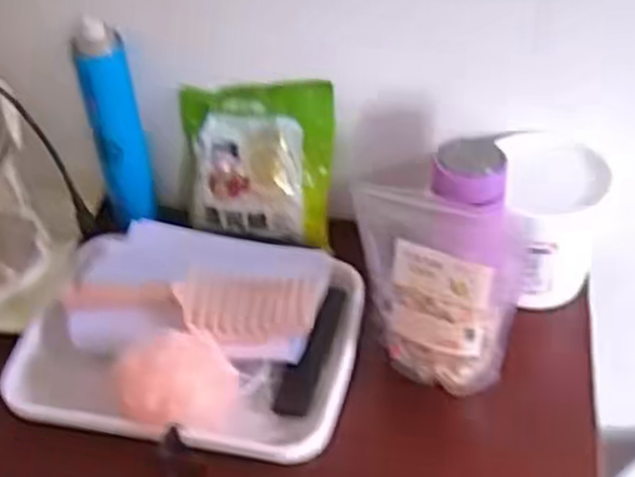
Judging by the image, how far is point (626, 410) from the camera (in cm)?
133.2

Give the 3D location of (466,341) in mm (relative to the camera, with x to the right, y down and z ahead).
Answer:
(127, 87, 750)

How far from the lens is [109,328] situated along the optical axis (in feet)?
2.613

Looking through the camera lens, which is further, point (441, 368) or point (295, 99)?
point (295, 99)

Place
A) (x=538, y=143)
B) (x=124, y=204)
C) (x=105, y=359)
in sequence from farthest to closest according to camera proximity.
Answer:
1. (x=124, y=204)
2. (x=538, y=143)
3. (x=105, y=359)

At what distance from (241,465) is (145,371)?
0.118 meters

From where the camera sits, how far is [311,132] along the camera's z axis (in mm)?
883

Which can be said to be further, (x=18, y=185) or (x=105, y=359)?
(x=18, y=185)

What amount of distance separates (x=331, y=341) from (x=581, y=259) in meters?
0.266

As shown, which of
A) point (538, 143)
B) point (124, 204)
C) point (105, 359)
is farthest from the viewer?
point (124, 204)

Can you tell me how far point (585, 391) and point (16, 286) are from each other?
1.834 ft

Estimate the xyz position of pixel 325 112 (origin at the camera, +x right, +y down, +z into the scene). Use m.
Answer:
(0.008, -0.125, 0.870)

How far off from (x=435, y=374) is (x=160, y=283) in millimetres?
262

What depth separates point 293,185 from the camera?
2.963 feet

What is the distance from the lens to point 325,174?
90.7 cm

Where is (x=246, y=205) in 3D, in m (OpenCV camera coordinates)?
(-0.074, -0.034, 0.920)

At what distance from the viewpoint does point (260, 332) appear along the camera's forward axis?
2.606 ft

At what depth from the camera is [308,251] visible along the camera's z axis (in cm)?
91.1

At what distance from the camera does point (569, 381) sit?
82.7cm

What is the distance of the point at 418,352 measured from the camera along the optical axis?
791 millimetres

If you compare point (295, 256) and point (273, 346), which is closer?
point (273, 346)

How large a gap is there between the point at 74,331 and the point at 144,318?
7.0 centimetres

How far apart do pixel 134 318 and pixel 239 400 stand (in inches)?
4.78
